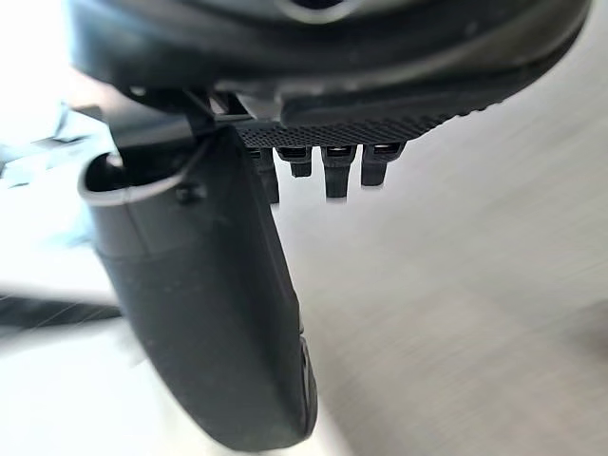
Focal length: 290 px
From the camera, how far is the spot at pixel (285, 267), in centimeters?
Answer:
7.8 cm
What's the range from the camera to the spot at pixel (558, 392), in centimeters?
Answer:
22.5 cm
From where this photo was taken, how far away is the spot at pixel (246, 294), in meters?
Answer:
0.060 m
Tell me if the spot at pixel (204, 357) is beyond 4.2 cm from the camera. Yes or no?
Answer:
Yes
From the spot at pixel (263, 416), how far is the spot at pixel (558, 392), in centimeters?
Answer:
26.9 cm
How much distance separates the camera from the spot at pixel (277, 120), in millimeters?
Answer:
61 mm
